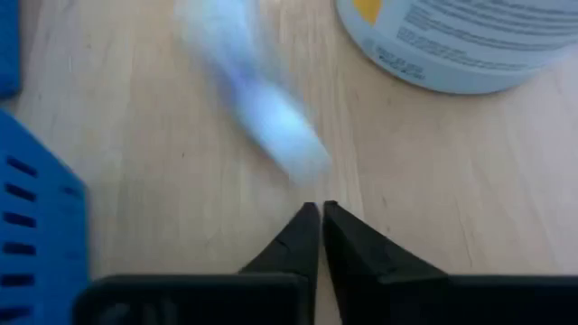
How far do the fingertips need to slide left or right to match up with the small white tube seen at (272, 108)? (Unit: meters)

0.017 metres to the left

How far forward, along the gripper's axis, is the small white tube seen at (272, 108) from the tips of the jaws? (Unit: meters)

0.015 metres

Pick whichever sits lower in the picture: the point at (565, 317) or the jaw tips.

the point at (565, 317)

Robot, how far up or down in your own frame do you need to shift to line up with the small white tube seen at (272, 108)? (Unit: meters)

0.037 metres up

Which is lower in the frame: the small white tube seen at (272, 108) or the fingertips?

the fingertips

